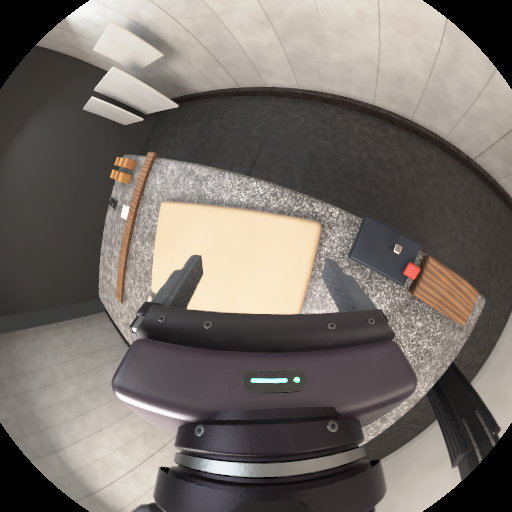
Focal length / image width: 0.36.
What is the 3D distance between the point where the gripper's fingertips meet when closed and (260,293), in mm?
249

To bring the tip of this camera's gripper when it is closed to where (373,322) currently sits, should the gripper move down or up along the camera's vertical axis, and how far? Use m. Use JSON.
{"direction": "down", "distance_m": 0.020}

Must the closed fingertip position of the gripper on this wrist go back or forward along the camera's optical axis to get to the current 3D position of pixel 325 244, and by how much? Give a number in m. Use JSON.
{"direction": "forward", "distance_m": 0.203}

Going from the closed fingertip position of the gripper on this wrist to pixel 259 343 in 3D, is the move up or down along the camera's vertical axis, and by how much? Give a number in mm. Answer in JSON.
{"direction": "down", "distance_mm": 22}

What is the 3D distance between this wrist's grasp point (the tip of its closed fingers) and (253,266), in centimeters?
24.2

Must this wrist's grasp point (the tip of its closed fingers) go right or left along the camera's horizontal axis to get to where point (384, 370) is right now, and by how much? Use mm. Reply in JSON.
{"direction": "right", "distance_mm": 38}

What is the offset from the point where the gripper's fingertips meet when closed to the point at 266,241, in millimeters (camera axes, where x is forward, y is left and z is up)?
(227, -16, 41)

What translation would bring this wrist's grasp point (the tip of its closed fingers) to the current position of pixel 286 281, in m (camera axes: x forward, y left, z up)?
(0.213, -0.057, -0.043)

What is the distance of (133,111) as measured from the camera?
139.7 cm

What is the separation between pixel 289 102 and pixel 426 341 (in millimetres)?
1622

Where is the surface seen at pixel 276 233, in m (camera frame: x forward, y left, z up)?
(0.381, -0.043, 0.047)

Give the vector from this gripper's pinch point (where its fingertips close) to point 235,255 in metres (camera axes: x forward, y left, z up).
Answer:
(0.259, 0.054, 0.011)

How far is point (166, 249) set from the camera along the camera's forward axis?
1.714 feet

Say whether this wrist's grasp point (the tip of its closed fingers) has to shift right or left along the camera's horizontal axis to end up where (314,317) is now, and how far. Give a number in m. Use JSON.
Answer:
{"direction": "right", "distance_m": 0.018}

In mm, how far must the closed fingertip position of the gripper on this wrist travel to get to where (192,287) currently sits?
64

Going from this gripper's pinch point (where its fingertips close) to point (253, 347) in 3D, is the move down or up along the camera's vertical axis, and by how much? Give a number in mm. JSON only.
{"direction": "down", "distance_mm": 22}

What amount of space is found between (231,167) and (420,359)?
1.505 metres

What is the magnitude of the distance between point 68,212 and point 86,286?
1.124m

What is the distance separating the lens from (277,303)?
38.6 cm

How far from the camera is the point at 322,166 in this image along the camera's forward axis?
102.8 centimetres
